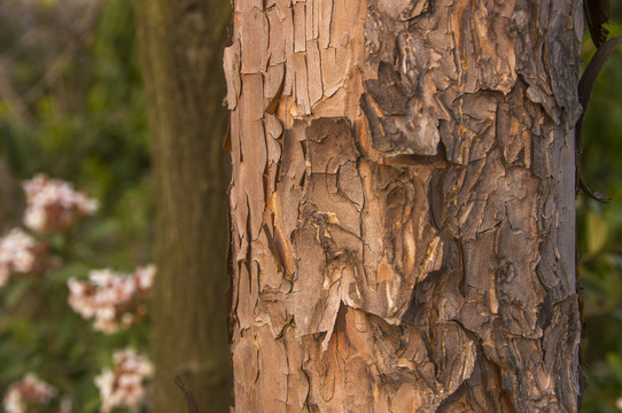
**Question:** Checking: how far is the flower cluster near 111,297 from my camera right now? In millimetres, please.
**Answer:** 817 millimetres, roughly.

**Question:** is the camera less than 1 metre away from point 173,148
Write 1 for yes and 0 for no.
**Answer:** 1

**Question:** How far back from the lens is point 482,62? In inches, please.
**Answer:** About 15.6 inches from the camera.

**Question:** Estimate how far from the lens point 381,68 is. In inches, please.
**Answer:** I'd say 15.4 inches.

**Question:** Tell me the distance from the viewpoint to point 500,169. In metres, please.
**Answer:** Roughly 0.402 metres.

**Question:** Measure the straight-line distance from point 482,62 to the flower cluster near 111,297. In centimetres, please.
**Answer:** About 52.3 centimetres, straight-line.

